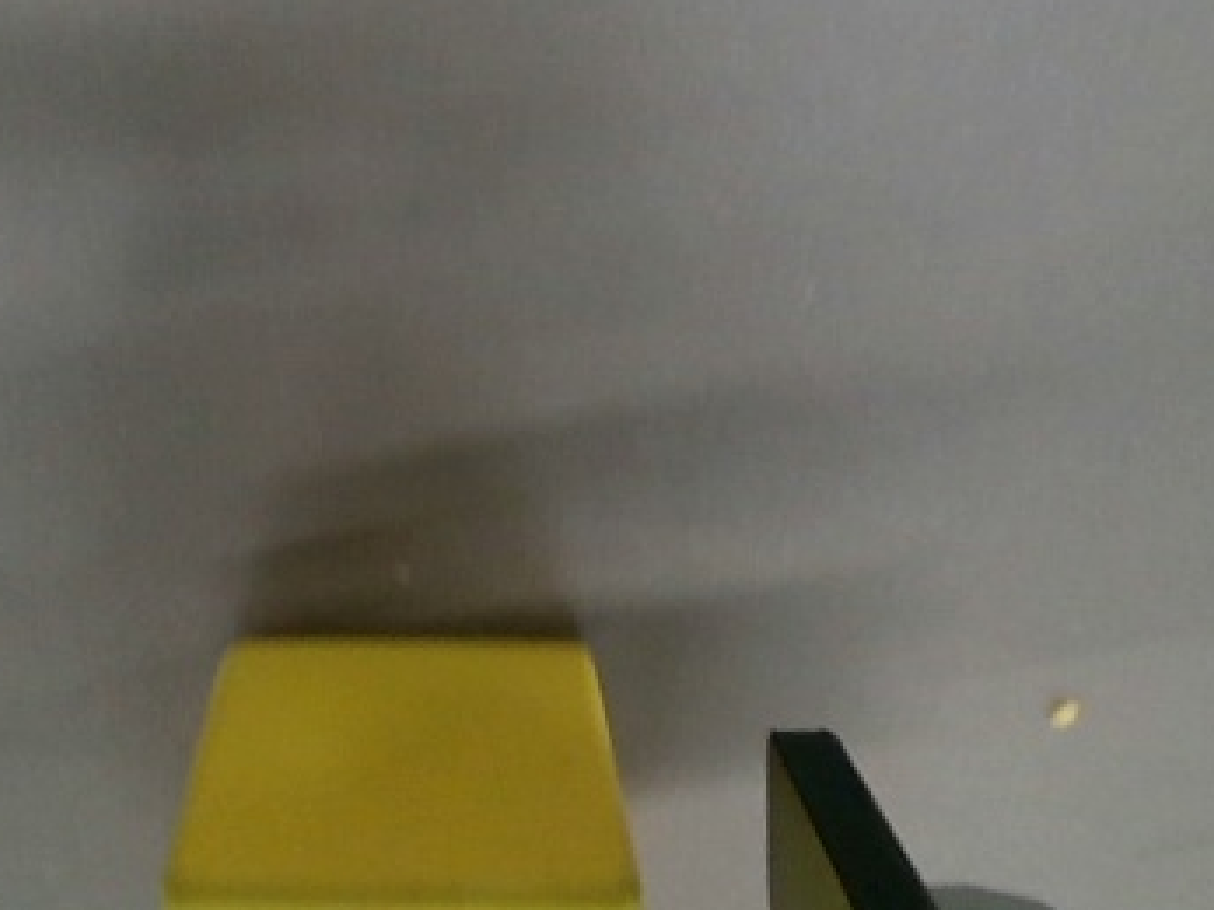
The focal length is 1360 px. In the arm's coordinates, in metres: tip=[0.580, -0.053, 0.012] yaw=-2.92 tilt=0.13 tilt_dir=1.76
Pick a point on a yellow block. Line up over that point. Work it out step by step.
Yellow block: at (400, 866)
Where the gripper would land: (370, 761)
Error right in the picture ≈ 0.005 m
Error up in the picture ≈ 0.002 m
Picture right, in the arm's axes = (cos(yaw), sin(yaw)) = (cos(-2.92), sin(-2.92)) = (-0.976, -0.220)
Picture up, in the arm's axes = (-sin(yaw), cos(yaw)) = (0.220, -0.976)
Move = error right · picture right + error up · picture up = 0.005 · (-0.976, -0.220) + 0.002 · (0.220, -0.976) = (-0.004, -0.003) m
Goal = tip + move = (0.580, -0.053) + (-0.004, -0.003) = (0.576, -0.056) m
Distance to move = √((-0.004)² + (-0.003)²) = 0.005 m
Lined up already (within 0.02 m)? 0.005 < 0.02, so yes
